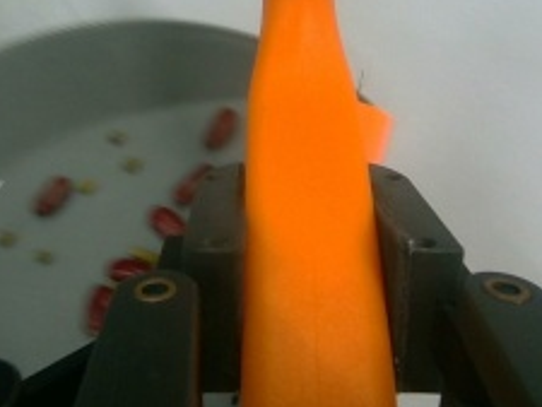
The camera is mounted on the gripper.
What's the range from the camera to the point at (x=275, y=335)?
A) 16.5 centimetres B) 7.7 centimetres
B
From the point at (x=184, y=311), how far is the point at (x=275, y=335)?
1.6 centimetres.
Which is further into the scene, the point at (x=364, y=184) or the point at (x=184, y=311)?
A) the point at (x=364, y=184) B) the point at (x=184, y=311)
A
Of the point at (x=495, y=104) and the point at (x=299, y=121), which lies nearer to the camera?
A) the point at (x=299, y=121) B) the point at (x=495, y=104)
A
